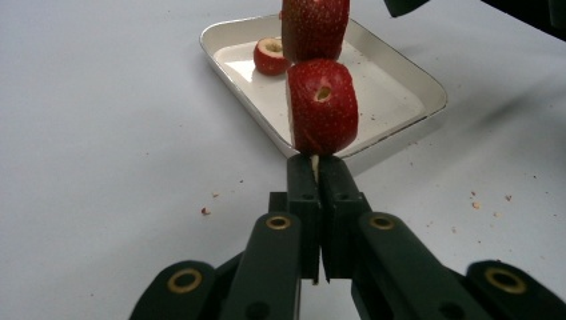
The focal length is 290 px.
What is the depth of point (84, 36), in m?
0.21
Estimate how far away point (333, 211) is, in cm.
7.4
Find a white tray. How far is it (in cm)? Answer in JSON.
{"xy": [399, 94], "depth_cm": 23.4}
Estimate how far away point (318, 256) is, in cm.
7.7
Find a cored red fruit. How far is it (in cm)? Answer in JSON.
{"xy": [321, 94], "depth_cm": 8.7}
